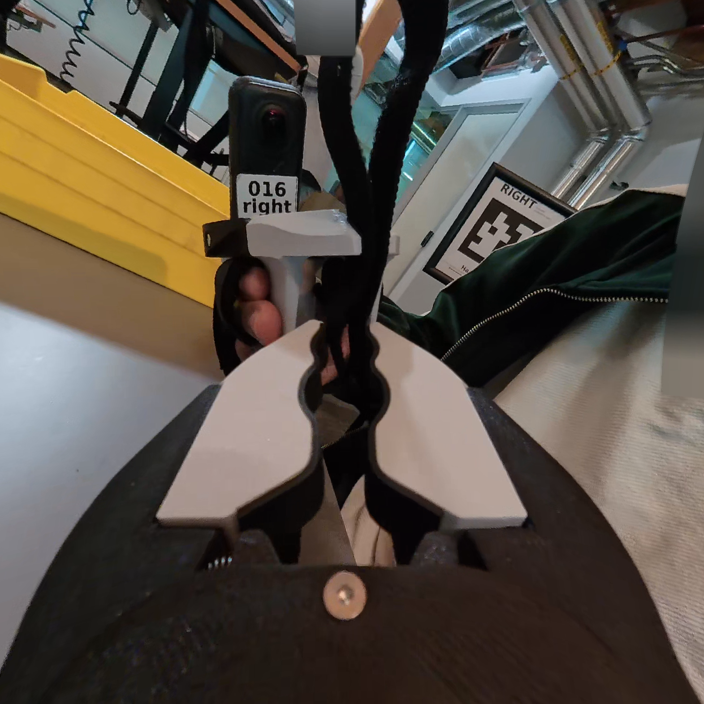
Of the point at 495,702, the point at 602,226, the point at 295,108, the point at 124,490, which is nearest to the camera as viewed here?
the point at 495,702

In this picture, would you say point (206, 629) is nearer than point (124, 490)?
Yes

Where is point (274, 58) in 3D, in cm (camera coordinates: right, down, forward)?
(-29.9, -113.9, 139.0)

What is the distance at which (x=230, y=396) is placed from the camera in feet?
0.296

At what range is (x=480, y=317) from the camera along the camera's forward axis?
14.64 inches

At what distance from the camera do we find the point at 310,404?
3.82 inches

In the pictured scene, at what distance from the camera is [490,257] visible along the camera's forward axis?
384 millimetres

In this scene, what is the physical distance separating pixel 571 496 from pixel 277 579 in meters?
0.054

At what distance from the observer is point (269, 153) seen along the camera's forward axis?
22.1 centimetres

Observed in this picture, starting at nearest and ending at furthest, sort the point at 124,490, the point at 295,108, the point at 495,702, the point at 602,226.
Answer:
the point at 495,702 → the point at 124,490 → the point at 295,108 → the point at 602,226

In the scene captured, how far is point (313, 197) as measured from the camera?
132.38 inches

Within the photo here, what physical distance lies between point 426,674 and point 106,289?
1.194 feet

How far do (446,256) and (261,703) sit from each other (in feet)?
3.250

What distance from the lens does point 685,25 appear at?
7.893ft

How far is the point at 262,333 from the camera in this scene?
150mm

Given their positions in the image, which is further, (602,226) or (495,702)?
(602,226)

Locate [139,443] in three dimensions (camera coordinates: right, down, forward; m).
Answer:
(-0.122, 0.052, 0.207)

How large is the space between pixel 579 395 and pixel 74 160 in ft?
1.457

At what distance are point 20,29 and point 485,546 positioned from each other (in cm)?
699.9

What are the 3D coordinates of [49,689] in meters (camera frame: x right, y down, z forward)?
(-0.035, 0.039, 0.042)

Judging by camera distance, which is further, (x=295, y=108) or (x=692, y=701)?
(x=295, y=108)

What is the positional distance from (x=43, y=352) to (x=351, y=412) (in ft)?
0.949

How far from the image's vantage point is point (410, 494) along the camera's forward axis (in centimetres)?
6.8
